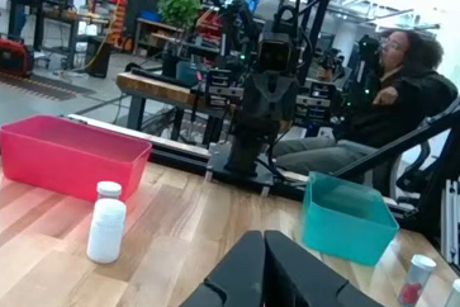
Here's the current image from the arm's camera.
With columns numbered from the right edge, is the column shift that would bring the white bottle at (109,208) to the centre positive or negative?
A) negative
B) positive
A
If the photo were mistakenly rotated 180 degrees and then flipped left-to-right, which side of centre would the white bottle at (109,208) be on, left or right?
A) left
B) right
A
